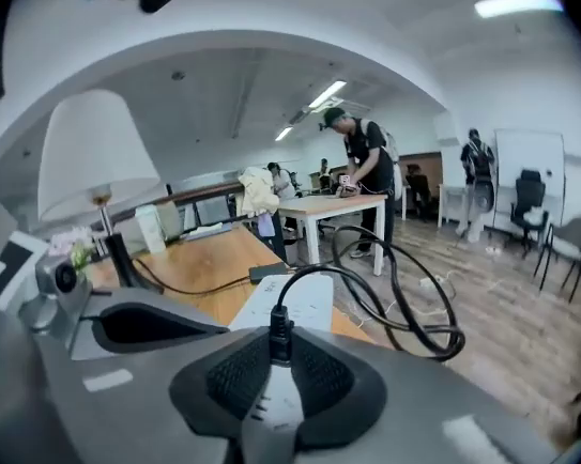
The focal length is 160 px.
Operator: Would you say the spot at (237,296) is behind the black plug @ (280,326), depth-wise, from the camera's view? Reply YES or NO.
Robot: YES.
Operator: Is the spot at (154,212) farther from the camera than the spot at (390,184), or is it the other way around?
Robot: The spot at (390,184).
Operator: Is it the spot at (194,158) or the spot at (353,105) that's closer to the camera?
Robot: The spot at (353,105).
